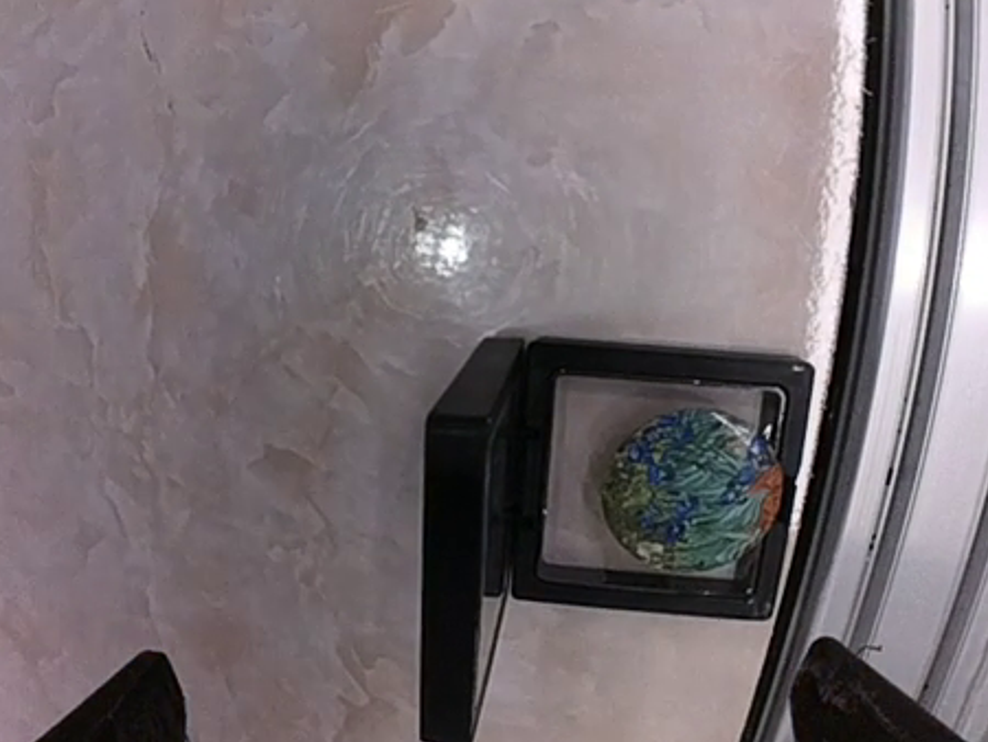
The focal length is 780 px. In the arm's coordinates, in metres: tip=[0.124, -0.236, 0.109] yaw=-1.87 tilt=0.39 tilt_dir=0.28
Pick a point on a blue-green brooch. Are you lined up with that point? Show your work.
Blue-green brooch: at (688, 490)
Spot straight below the gripper: (569, 460)
Offset right in the image ≈ 0.029 m
Offset up in the image ≈ -0.004 m
Image right, in the arm's axes = (cos(yaw), sin(yaw)) = (cos(-1.87), sin(-1.87)) = (-0.295, -0.956)
Image up, in the arm's axes = (-sin(yaw), cos(yaw)) = (0.956, -0.295)
Move = offset right · image right + offset up · image up = 0.029 · (-0.295, -0.956) + (-0.004) · (0.956, -0.295) = (-0.012, -0.027) m
Goal = tip + move = (0.124, -0.236) + (-0.012, -0.027) = (0.112, -0.263) m
Length of the move = √((-0.012)² + (-0.027)²) = 0.030 m
Lined up (within 0.02 m)? 0.030 ≥ 0.02, so no
